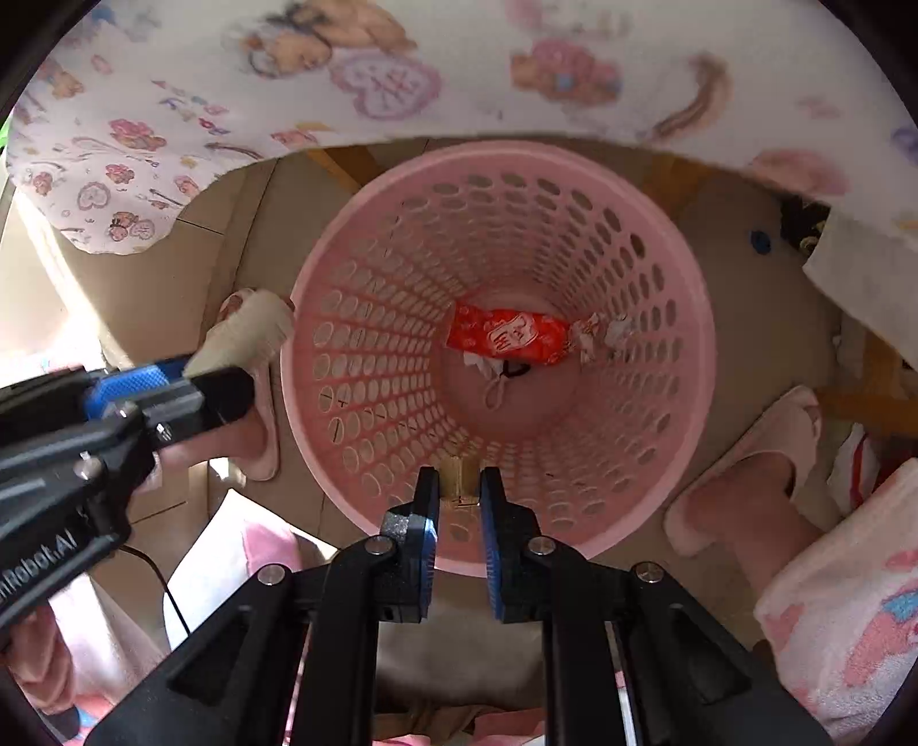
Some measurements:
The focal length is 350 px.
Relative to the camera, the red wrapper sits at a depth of 35.8cm.
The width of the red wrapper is 5.1cm.
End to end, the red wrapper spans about 12.4cm.
